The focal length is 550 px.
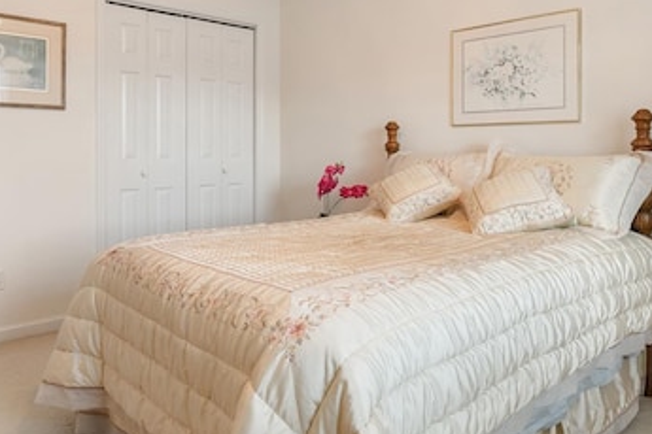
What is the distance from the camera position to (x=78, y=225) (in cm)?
333

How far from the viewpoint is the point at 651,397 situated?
8.53 ft

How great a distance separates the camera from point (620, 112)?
268 centimetres

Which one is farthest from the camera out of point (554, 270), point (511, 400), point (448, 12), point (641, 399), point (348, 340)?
point (448, 12)

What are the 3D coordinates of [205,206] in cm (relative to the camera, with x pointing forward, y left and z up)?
(403, 90, 8)

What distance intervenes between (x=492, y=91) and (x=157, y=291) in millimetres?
2256

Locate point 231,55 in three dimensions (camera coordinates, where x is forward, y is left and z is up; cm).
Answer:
(408, 72, 123)

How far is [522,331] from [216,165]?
9.64 feet

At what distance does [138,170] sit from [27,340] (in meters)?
1.24

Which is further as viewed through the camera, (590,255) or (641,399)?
(641,399)

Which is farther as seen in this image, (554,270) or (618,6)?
(618,6)

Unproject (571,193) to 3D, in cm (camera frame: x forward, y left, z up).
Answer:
(240, -103, 10)

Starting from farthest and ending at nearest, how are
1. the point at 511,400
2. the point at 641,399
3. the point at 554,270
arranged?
the point at 641,399 → the point at 554,270 → the point at 511,400

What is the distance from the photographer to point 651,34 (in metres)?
2.57

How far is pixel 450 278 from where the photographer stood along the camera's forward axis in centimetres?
150

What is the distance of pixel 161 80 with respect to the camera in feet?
12.1

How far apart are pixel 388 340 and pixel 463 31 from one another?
2489 mm

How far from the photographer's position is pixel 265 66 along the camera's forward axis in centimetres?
425

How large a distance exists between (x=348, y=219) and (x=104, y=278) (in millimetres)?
1262

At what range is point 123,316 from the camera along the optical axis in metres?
1.77

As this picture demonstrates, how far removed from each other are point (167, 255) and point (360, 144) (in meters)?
2.27

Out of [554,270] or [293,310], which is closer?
[293,310]

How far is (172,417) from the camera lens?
1.51 meters
